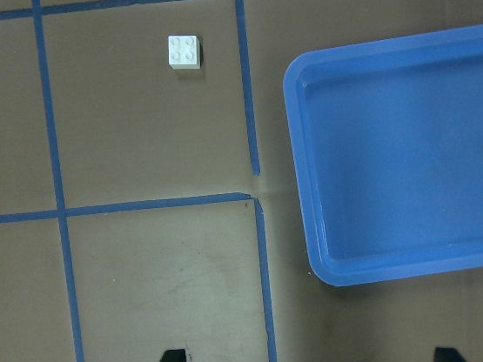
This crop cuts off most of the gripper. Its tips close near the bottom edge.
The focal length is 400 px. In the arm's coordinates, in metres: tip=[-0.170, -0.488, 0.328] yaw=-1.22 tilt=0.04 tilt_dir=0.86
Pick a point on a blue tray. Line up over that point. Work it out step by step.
Blue tray: pixel (422, 133)
Where the gripper would land: (296, 236)
Gap right in the picture ~ 0.150 m
Gap up in the picture ~ 0.123 m
Picture right, in the arm's axes = (cos(yaw), sin(yaw)) = (cos(-1.22), sin(-1.22)) = (0.344, -0.939)
Picture up, in the arm's axes = (-sin(yaw), cos(yaw)) = (0.939, 0.344)
Move = gap right * picture right + gap up * picture up = 0.150 * (0.344, -0.939) + 0.123 * (0.939, 0.344) = (0.167, -0.099) m
Goal = tip + move = (-0.170, -0.488) + (0.167, -0.099) = (-0.003, -0.587) m
Distance to move = sqrt(0.167**2 + (-0.099)**2) = 0.194 m
Lined up already (within 0.02 m)? 0.194 >= 0.02, so no
